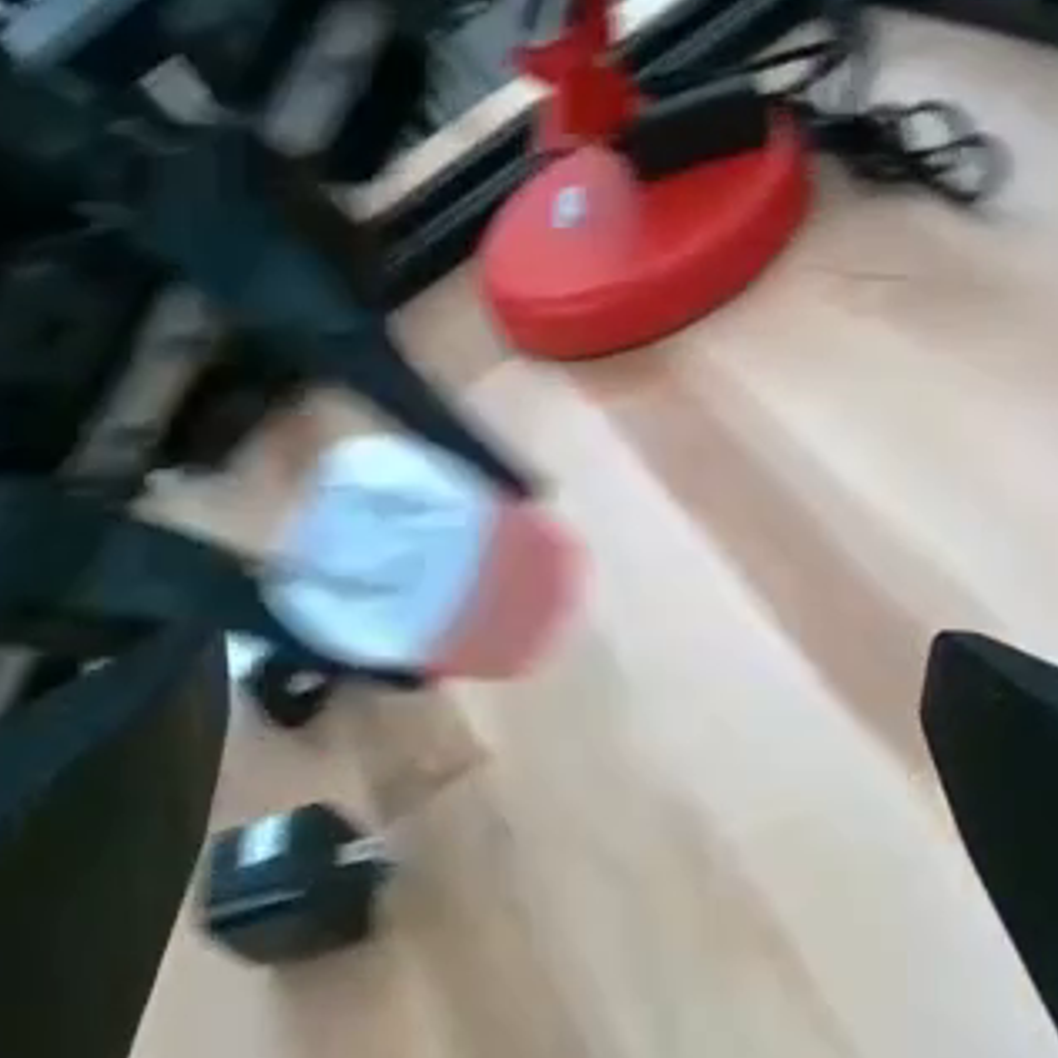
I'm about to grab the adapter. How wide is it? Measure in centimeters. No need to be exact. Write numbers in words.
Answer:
five centimetres
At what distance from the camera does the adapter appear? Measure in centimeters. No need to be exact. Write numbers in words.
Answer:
twenty-nine centimetres
